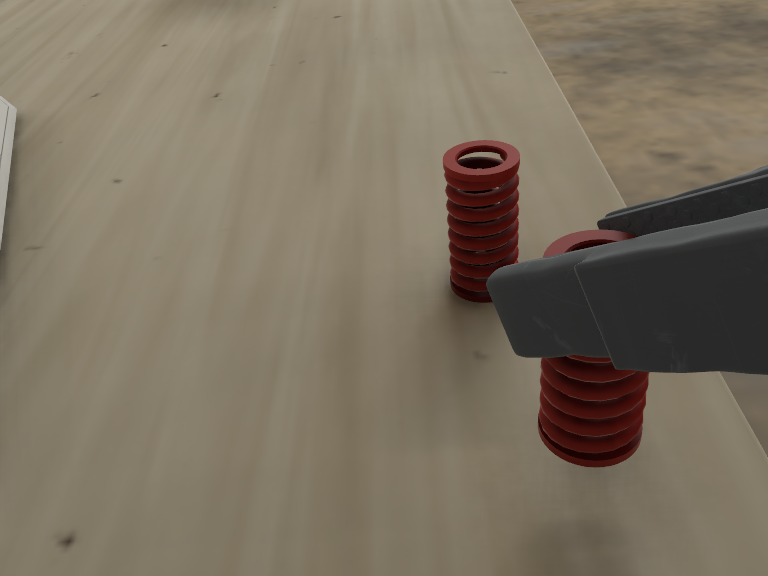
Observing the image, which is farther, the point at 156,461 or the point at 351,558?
the point at 156,461

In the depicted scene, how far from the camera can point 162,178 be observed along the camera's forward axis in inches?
18.18

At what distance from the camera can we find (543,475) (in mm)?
247

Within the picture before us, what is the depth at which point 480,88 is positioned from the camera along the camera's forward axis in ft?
1.729

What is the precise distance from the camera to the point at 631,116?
2442 mm

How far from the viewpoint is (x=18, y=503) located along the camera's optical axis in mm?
261

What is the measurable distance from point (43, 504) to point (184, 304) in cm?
11.6

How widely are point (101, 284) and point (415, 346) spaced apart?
171mm

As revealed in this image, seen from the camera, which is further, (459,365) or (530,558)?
(459,365)

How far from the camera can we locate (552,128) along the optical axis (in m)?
0.462

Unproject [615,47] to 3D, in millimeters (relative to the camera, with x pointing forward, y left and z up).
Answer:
(2976, -943, 980)

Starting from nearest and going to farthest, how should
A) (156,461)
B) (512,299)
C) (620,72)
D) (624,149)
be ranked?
(512,299)
(156,461)
(624,149)
(620,72)

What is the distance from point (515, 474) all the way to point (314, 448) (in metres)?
0.073

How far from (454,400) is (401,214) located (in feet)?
0.471

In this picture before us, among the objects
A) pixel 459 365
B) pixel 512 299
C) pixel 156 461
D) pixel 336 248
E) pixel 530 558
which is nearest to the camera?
pixel 512 299

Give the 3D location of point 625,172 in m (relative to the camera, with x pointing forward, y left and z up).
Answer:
(2.143, -0.708, 0.339)

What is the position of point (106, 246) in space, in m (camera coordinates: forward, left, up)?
(0.400, 0.152, 0.023)

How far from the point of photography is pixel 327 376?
298 millimetres

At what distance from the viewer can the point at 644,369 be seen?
0.148m

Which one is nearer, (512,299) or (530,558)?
(512,299)

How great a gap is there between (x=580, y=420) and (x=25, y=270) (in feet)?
1.011

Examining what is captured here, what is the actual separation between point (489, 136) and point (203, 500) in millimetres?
298

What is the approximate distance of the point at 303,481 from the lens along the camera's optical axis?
0.255m
